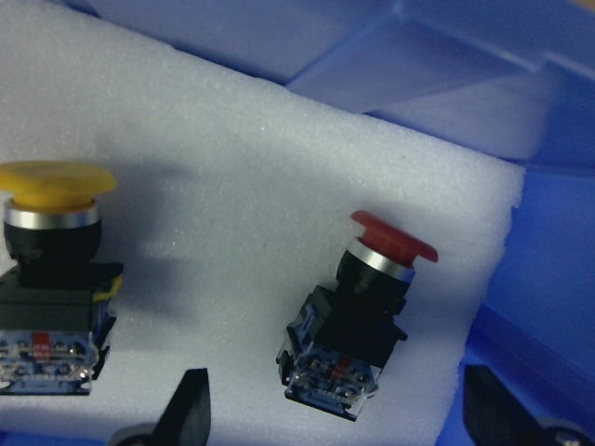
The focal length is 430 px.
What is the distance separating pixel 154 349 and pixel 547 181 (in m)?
0.191

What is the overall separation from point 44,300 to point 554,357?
19.2 centimetres

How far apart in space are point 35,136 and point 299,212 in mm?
106

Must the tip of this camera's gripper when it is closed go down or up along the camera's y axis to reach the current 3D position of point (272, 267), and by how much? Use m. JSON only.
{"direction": "up", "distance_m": 0.039}

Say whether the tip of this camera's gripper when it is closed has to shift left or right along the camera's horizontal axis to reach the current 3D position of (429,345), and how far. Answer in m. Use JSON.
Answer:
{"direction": "right", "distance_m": 0.051}

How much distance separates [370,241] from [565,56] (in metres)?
0.112

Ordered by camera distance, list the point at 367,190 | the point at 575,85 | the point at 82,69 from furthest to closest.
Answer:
the point at 367,190
the point at 82,69
the point at 575,85

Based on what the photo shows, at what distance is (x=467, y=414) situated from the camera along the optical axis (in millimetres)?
139

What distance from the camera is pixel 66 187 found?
148 mm

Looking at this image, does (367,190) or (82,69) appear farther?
(367,190)

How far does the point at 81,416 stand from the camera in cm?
18.4

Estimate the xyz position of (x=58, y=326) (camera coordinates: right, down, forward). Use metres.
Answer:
(-0.083, 0.036, 0.146)

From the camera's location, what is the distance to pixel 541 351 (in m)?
0.178

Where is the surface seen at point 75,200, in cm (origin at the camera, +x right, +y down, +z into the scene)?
(-8.0, -0.8, 15.2)

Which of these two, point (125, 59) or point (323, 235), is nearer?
point (125, 59)

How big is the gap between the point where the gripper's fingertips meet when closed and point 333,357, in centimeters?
1.2

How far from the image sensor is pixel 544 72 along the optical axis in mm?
85

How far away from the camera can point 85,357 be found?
0.497 feet

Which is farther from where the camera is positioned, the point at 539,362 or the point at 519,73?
the point at 539,362

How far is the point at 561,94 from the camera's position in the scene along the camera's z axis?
95 mm

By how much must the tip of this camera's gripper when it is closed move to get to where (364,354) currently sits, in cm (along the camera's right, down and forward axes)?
(1.4, -0.5, 1.2)

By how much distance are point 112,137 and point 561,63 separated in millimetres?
150

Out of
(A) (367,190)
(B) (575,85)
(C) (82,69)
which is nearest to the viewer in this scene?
(B) (575,85)

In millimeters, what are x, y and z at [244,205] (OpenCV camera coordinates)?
(-24, -7, 181)

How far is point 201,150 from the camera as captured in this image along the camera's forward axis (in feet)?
0.568

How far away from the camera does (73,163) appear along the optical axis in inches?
6.48
